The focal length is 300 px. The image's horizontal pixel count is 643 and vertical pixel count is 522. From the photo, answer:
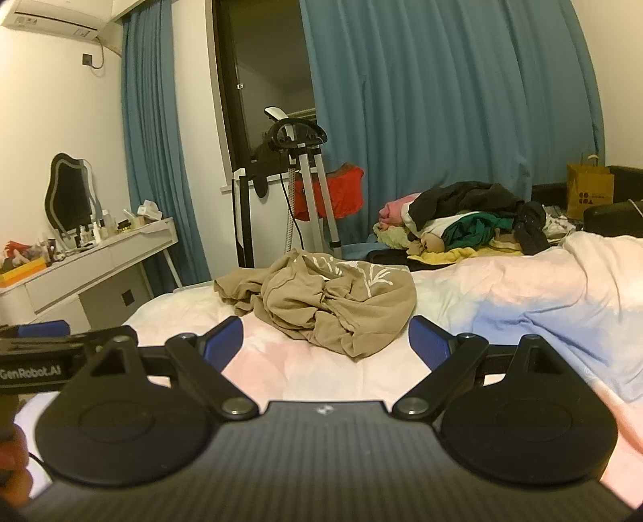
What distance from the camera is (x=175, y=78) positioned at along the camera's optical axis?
61.97 inches

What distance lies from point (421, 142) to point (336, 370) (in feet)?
4.360

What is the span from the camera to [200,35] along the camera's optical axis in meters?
1.467

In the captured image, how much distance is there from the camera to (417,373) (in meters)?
0.322

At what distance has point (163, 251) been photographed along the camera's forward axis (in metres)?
1.641

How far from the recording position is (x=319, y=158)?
3.858 ft

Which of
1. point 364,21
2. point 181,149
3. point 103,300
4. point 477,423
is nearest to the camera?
point 477,423

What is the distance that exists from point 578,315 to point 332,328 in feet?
1.250

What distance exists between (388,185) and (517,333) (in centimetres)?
122.0

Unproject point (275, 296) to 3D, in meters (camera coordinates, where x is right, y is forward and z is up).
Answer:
(-0.078, 0.448, -0.070)

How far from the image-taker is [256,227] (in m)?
1.754

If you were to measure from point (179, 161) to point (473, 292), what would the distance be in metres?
1.772

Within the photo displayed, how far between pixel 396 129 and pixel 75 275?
5.439 feet

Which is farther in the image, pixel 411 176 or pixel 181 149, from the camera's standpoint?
pixel 181 149

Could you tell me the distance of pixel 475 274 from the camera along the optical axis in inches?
19.79

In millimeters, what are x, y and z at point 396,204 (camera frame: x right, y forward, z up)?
(313, 1302, 207)

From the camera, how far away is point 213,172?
1.723 metres

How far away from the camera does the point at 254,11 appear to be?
4.787 feet

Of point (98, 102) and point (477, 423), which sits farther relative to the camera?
point (98, 102)

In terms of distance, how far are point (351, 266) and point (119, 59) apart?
233.9 centimetres

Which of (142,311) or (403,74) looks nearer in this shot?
(142,311)

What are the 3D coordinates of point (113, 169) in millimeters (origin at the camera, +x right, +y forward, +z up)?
(-1439, 1585, 547)

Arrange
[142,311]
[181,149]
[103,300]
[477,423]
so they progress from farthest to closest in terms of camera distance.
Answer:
[181,149]
[103,300]
[142,311]
[477,423]
